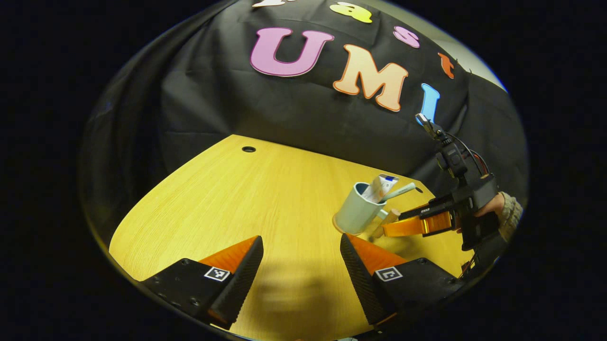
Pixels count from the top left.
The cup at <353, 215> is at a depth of 27.8 centimetres.
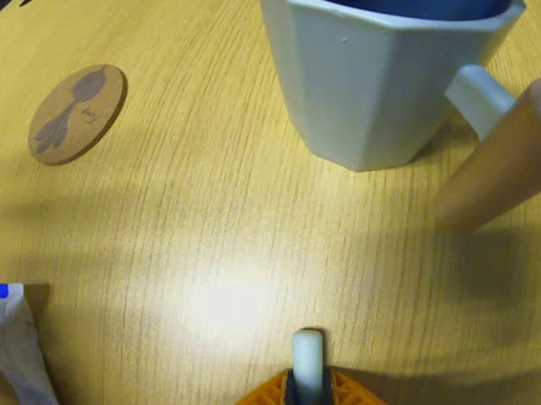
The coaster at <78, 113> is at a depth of 18.0 centimetres.
